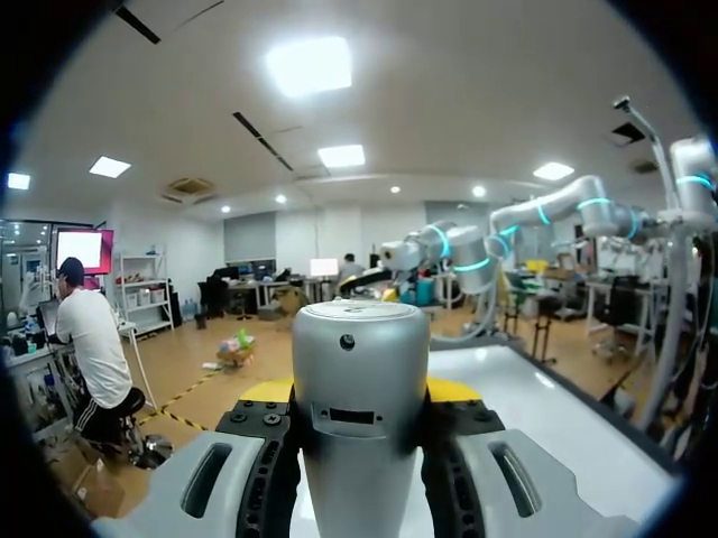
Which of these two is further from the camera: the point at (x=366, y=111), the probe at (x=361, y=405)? Looks like the point at (x=366, y=111).
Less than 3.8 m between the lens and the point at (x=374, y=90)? Yes
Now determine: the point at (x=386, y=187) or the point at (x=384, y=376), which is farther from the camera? The point at (x=386, y=187) is further.
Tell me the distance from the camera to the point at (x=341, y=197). Its depth is about 4.83 m.
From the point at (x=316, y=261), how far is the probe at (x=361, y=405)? roughly 5.00 m
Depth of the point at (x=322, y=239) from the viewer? Roughly 5.06 m.
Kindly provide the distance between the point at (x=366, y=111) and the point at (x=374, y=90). Estimated: 0.37 m.
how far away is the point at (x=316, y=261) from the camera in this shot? About 4.95 m.
